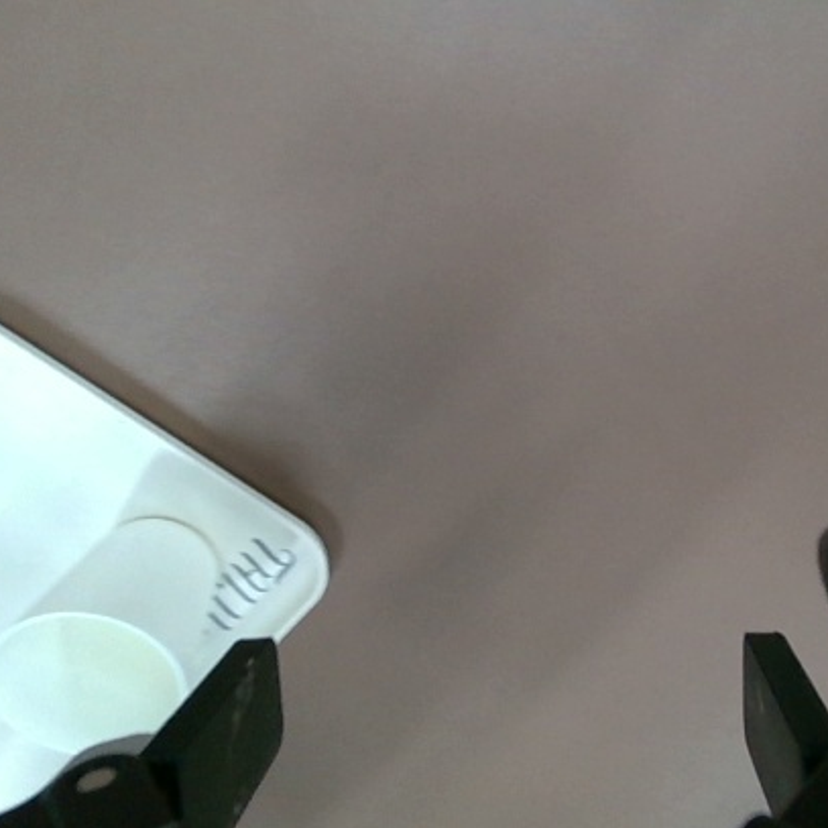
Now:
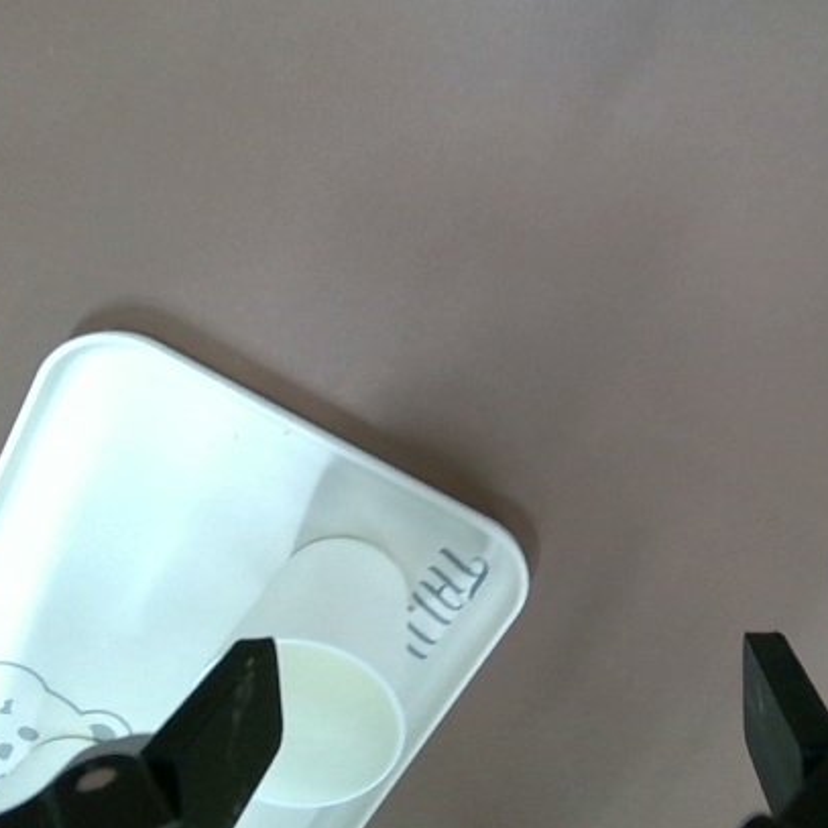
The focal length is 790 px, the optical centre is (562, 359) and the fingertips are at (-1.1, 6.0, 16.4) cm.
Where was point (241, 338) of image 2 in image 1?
[85, 334]
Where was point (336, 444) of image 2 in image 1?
[165, 439]
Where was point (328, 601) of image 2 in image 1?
[142, 572]
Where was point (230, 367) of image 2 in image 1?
[72, 358]
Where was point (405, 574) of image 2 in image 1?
[217, 556]
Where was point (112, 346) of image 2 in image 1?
out of view
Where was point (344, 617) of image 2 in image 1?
[155, 588]
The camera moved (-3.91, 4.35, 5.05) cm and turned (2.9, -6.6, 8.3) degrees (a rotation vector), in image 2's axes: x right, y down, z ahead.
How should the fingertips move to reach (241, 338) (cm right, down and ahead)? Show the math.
In image 1: (85, 334)
Lens distortion: small
Without the rotation = (85, 334) rotated by (-2.9, 6.6, -8.3) degrees = (205, 433)
Shift in y = 433 - 338 = 95 px
Pixels from centre = 433 - 359 = 74 px
Depth = (focal length · move down - pixels from centre · move ahead) / shift = (790 · 4.35 - 74 · 5.05) / 95 = (3436.5 - 373.7) / 95 = 3062.8 / 95 = 32.2 cm
Right of the camera = (x - centre x) · depth / focal length = (241 - 562) · 32.2 / 790 = -13.1 cm
Down from the camera = (y - centre y) · depth / focal length = (338 - 359) · 32.2 / 790 = -0.9 cm
Offset = (right, down, depth) - fingertips = (-13.1, -0.9, 32.2) - (-1.1, 6.0, 16.4) = (-12.0, -6.9, 15.8) cm
Would the fingertips close on that exact spot? no
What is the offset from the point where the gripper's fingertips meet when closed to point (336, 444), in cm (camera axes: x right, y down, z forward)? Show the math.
In image 1: (165, 439)
Lens distortion: small
Without the rotation = (165, 439) rotated by (-2.9, 6.6, -8.3) degrees = (288, 523)
Shift in y = 523 - 444 = 79 px
Pixels from centre = 523 - 359 = 164 px
Depth = (focal length · move down - pixels from centre · move ahead) / shift = (790 · 4.35 - 164 · 5.05) / 79 = (3436.5 - 828.2) / 79 = 2608.3 / 79 = 33.0 cm
Right of the camera = (x - centre x) · depth / focal length = (336 - 562) · 33.0 / 790 = -9.4 cm
Down from the camera = (y - centre y) · depth / focal length = (444 - 359) · 33.0 / 790 = 3.6 cm
Offset = (right, down, depth) - fingertips = (-9.4, 3.6, 33.0) - (-1.1, 6.0, 16.4) = (-8.3, -2.4, 16.6) cm
Would the fingertips close on that exact spot? no
